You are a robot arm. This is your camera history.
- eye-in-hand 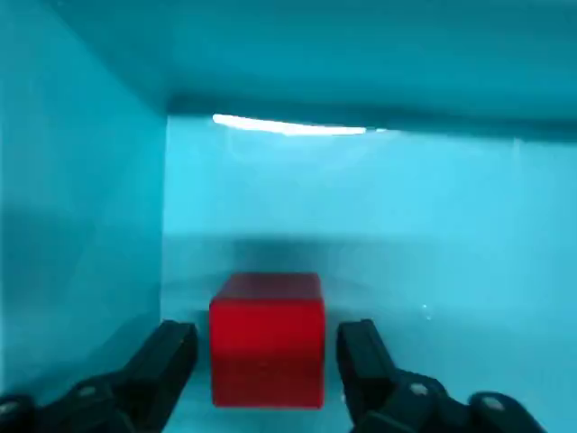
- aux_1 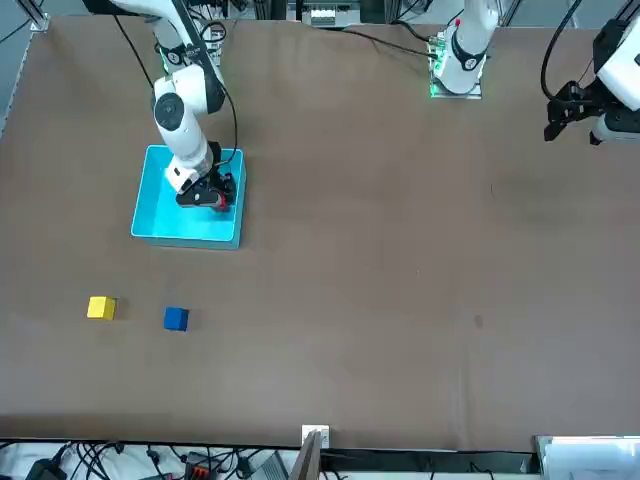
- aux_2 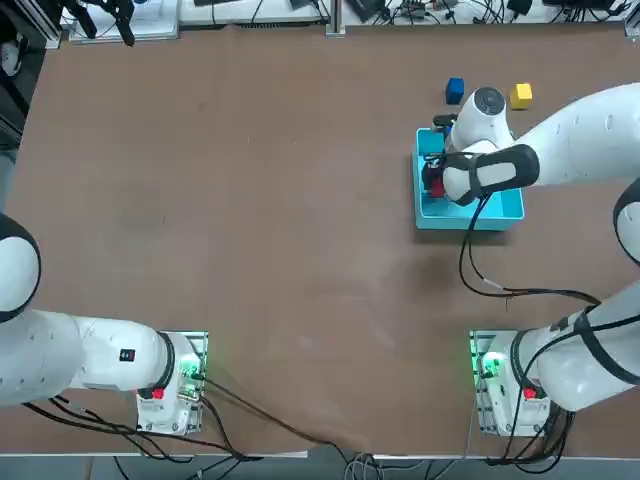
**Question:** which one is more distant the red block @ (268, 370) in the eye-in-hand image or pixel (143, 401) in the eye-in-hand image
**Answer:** The red block @ (268, 370) in the eye-in-hand image.

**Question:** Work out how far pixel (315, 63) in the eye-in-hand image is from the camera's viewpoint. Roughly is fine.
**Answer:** 13 cm.

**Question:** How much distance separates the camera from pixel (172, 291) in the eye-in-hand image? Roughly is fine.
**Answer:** 20 cm.

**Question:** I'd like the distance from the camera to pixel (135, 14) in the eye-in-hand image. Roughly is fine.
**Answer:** 11 cm.

